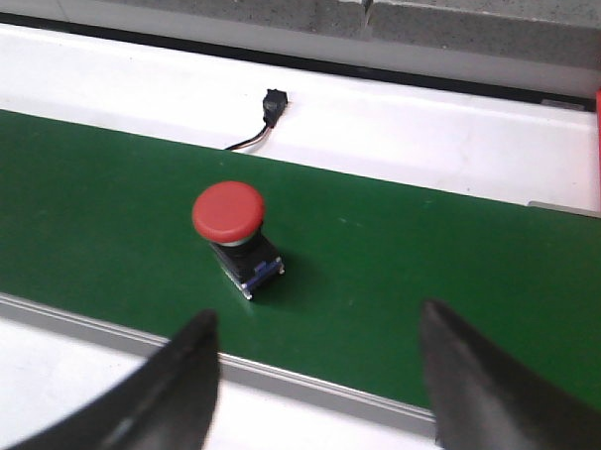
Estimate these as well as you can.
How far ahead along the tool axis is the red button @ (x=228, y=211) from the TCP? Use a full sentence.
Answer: In the pointing direction, the distance still to close between the jaws and the red button @ (x=228, y=211) is 135 mm.
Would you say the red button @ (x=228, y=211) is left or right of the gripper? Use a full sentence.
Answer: To center on the red button @ (x=228, y=211), the arm must translate left.
